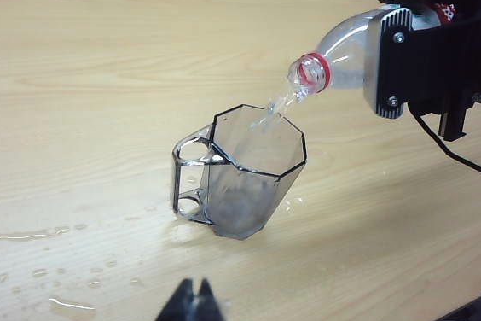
The distance from the fingertips to the mug @ [247, 181] is 0.198 metres.
For alignment with the bottle @ [337, 61], the direction of travel is right.
For the fingertips to be even with the bottle @ [337, 61], the arm must advance 0.235 metres.
